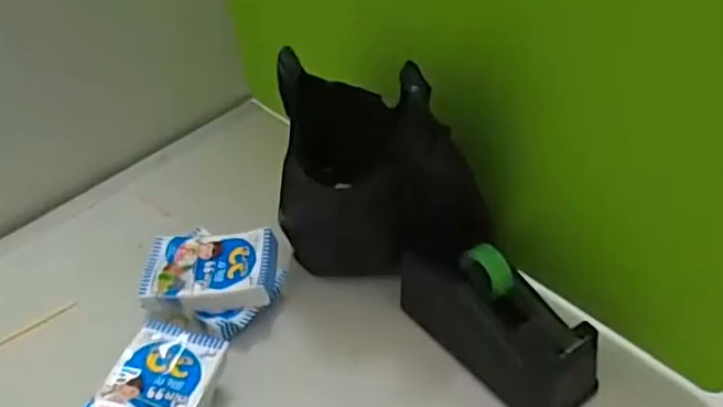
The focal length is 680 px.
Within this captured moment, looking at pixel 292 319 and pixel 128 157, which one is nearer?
pixel 292 319

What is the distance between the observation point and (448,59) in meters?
0.83

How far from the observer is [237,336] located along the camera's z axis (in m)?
0.56

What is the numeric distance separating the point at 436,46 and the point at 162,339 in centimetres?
50.2

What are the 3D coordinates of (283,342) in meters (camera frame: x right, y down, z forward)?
(-0.063, 0.111, 0.546)

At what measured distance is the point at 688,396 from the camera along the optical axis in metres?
0.49

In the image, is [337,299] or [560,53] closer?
[337,299]

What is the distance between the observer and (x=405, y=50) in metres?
0.84

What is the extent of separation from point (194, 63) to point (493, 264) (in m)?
0.42

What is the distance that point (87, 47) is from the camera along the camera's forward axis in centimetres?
63.9

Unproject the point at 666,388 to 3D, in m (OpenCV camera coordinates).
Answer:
(0.211, 0.129, 0.494)

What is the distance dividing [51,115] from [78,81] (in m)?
0.04

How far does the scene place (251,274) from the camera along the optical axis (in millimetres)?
552

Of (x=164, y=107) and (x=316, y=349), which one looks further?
(x=164, y=107)

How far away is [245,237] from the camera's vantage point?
58.3cm

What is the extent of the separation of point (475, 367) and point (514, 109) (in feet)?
1.35

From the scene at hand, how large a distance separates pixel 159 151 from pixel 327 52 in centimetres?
24.5

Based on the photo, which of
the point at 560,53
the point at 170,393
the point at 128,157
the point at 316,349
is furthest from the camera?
the point at 560,53

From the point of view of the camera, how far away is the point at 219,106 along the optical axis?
0.78 meters

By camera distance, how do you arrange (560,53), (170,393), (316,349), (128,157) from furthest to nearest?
(560,53) → (128,157) → (316,349) → (170,393)

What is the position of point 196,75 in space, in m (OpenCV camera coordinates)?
(-0.186, -0.144, 0.748)

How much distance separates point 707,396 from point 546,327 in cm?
12.1

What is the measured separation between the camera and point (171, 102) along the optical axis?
0.74m
